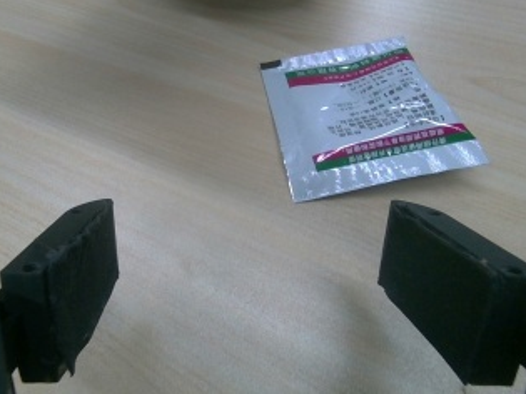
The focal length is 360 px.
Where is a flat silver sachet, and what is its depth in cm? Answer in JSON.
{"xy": [366, 111], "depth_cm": 14.9}
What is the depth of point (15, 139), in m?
0.16
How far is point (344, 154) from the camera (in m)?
0.14
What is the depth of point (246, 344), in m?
0.11
